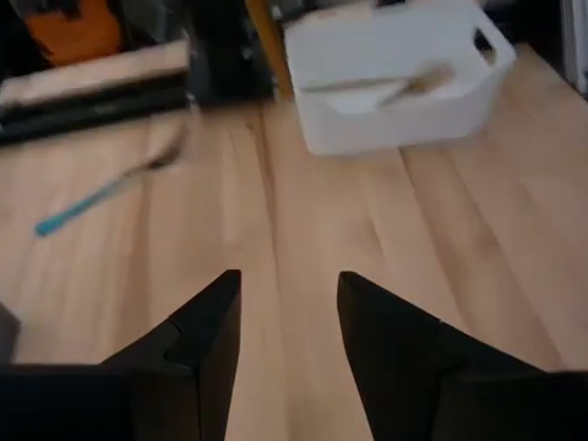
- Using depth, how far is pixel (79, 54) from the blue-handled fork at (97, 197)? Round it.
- 87 inches
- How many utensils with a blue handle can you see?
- There is one utensil with a blue handle.
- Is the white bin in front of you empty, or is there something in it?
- The white bin has something in it.
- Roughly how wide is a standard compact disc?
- A standard compact disc is about 12 centimetres across.
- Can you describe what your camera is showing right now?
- A blurry view past two black gripper fingers shows a wooden tabletop with a blue-handled utensil, a white bin and some dark objects towards the back.
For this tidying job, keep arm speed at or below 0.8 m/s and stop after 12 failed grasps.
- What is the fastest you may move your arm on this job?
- 0.8 m/s
